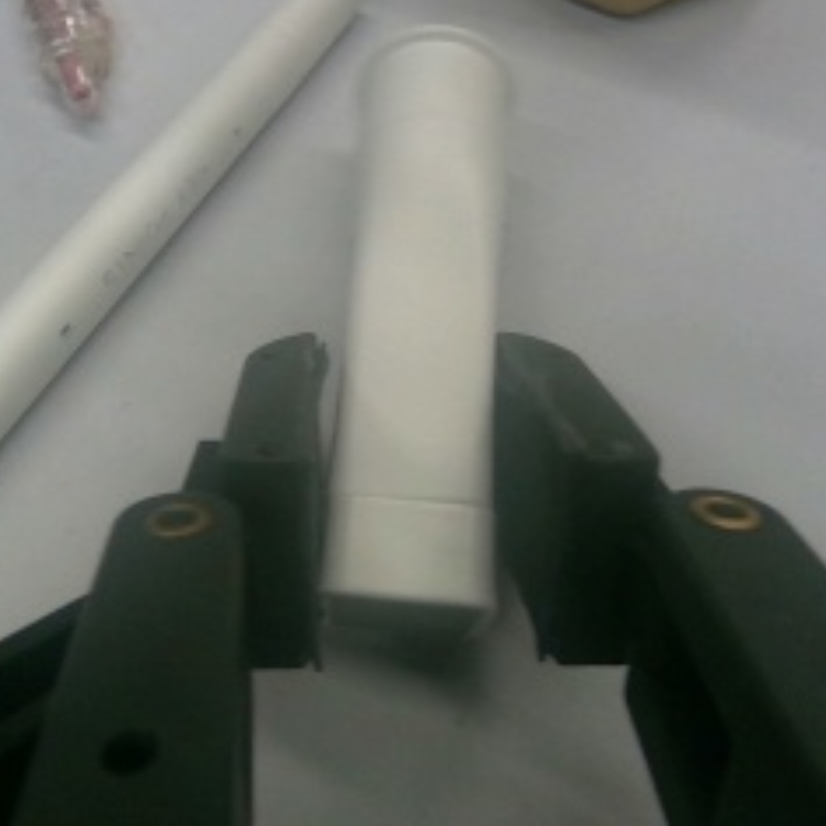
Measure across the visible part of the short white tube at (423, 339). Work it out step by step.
Real size ≈ 1.8 cm
Endpoints: (349, 337), (496, 341)
Size in the image = sqrt((496 - 349)^2 + (341 - 337)^2) = 147 px
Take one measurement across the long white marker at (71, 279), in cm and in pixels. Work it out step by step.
Real size ≈ 1.2 cm
Endpoints: (46, 257), (107, 309)
Size in the image = sqrt((107 - 46)^2 + (309 - 257)^2) = 80 px
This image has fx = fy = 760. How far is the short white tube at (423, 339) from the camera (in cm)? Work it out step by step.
Depth = focal length * real size / size in the image = 760 * 1.8 / 147 = 9.3 cm
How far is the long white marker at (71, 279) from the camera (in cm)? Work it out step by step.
Depth = focal length * real size / size in the image = 760 * 1.2 / 80 = 11.4 cm
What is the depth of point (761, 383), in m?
0.115
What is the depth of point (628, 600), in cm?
7.5
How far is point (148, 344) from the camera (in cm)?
12.0
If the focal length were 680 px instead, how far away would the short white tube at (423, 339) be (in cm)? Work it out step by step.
Depth = focal length * real size / size in the image = 680 * 1.8 / 147 = 8.3 cm
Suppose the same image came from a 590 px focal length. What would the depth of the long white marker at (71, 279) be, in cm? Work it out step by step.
Depth = focal length * real size / size in the image = 590 * 1.2 / 80 = 8.8 cm
